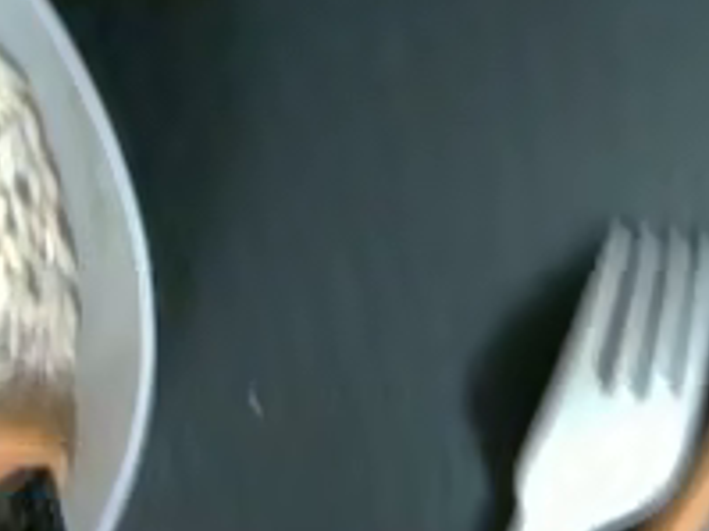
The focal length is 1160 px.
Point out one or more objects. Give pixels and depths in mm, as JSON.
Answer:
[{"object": "fork", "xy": [603, 418], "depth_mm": 183}]

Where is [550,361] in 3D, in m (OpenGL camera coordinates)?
(0.032, -0.015, -0.189)

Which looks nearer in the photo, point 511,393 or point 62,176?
point 62,176

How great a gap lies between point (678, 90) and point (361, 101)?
4.7 cm

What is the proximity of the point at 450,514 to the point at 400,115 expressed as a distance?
0.257ft

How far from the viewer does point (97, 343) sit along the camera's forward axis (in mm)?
157

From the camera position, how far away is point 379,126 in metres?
0.160

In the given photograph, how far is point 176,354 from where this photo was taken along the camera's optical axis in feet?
0.579

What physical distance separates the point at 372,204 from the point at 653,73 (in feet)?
0.147

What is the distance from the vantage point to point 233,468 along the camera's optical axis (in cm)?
19.1

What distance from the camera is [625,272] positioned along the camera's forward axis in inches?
7.05

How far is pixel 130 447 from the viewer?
0.509ft

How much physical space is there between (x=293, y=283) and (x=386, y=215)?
0.056 feet

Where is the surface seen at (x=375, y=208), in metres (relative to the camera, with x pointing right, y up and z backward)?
(0.003, 0.009, -0.168)

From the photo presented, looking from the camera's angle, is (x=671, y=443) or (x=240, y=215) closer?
(x=240, y=215)

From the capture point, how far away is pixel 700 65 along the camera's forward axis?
0.163 metres

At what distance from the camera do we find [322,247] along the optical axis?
0.558 feet
